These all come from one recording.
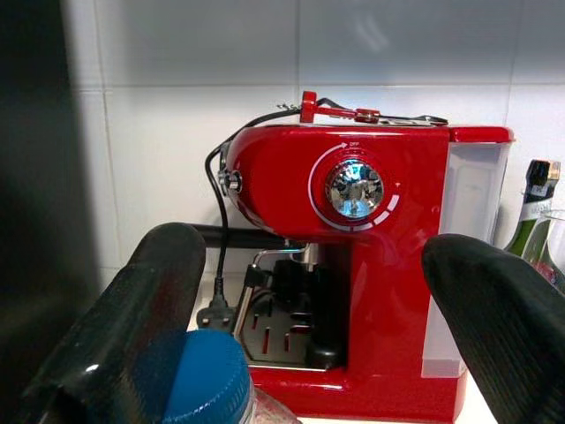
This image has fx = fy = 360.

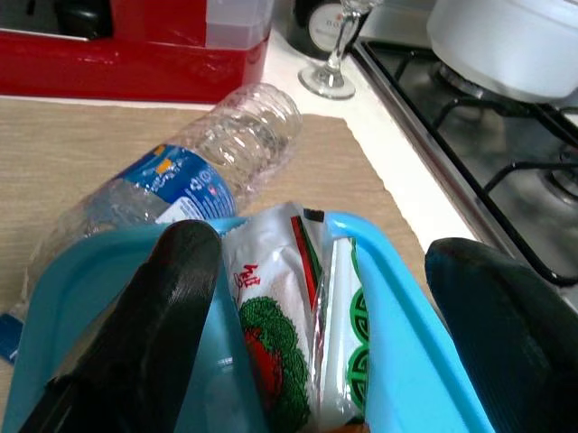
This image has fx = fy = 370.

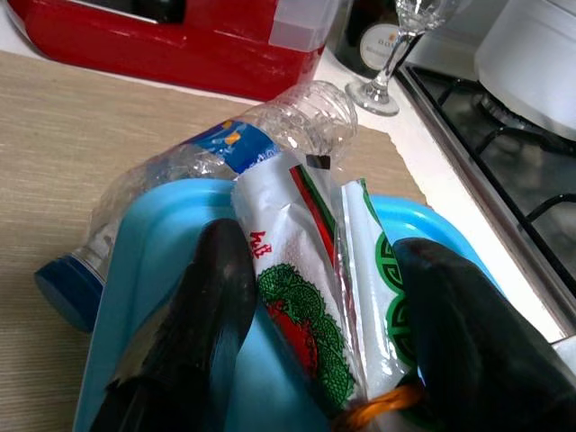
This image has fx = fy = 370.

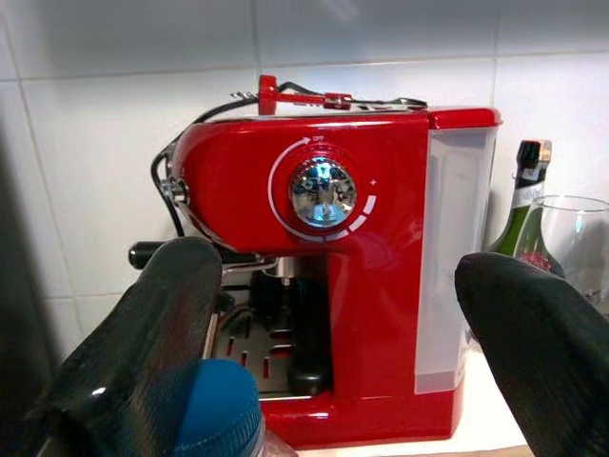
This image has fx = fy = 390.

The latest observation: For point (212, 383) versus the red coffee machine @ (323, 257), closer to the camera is point (212, 383).
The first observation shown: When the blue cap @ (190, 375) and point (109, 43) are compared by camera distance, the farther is point (109, 43).
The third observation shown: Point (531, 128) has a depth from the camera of 40.8 cm.
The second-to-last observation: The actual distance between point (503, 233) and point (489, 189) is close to 4.5 cm.
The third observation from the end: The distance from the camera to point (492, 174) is 35.1 cm.
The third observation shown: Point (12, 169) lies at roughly 19.8 cm from the camera.
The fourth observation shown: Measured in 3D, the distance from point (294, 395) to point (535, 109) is 43.1 cm.
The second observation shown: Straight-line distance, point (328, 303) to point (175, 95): 25.9 cm.
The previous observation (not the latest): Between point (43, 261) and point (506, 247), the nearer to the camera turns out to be point (43, 261).
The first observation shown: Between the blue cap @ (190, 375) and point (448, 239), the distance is 7.2 cm.
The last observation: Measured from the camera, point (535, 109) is 46.8 cm away.
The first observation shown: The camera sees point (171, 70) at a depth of 48.9 cm.
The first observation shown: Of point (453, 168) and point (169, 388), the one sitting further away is point (453, 168).
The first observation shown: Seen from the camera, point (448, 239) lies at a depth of 9.6 cm.
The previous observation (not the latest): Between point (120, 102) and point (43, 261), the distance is 14.2 cm.
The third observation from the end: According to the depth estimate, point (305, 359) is 9.7 cm from the camera.
